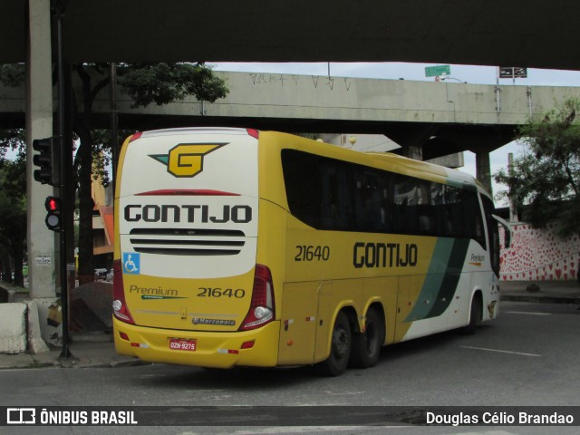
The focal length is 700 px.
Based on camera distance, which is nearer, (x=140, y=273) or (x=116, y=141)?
(x=140, y=273)

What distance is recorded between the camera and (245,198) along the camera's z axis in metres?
9.27

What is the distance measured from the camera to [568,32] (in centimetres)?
1780

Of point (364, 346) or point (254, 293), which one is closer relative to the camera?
point (254, 293)

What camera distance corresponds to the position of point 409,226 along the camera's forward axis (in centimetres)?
1275

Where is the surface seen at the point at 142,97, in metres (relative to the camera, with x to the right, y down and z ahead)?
(-4.82, -3.93, 22.78)

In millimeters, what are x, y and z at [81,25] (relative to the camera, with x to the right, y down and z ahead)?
(-5151, -4727, 17172)

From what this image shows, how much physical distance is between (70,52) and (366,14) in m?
7.93

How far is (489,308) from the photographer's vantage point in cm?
1664

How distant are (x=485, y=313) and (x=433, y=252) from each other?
11.7 feet

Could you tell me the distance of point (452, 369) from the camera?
11.2 metres

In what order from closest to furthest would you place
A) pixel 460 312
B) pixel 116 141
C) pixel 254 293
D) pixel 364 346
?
1. pixel 254 293
2. pixel 364 346
3. pixel 460 312
4. pixel 116 141

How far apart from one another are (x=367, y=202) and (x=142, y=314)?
4.07 m

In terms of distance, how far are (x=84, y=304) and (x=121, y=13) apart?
6990mm

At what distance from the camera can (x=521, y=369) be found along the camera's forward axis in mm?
11031

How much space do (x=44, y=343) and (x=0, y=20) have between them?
857 cm

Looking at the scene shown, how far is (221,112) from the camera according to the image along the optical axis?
26.7 metres

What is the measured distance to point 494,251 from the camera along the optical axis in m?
16.9

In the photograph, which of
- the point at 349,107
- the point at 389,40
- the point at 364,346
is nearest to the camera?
the point at 364,346

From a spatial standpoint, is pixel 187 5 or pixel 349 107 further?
pixel 349 107

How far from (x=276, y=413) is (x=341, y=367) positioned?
2.82 m

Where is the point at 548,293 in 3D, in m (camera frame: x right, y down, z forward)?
(9.51, 2.78, 25.59)

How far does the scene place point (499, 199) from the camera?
29.8 m
